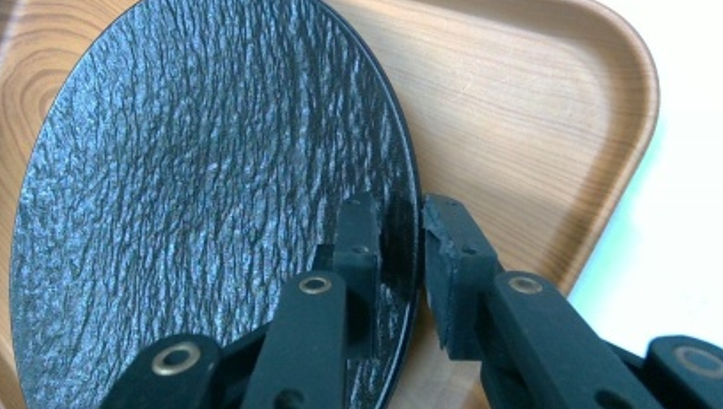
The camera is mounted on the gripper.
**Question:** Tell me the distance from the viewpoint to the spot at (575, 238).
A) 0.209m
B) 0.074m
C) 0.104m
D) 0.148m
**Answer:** C)

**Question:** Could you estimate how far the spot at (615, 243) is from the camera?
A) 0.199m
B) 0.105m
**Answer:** B)

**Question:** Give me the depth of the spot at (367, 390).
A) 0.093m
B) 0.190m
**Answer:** A)

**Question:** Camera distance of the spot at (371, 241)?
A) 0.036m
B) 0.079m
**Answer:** B)

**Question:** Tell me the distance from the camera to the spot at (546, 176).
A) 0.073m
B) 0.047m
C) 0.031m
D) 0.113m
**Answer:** D)

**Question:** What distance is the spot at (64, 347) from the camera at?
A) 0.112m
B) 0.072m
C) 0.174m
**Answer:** C)

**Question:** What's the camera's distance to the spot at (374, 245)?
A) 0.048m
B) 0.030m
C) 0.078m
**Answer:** C)

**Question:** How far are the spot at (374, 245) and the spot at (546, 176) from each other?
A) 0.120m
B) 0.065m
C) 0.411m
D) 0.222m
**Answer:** B)

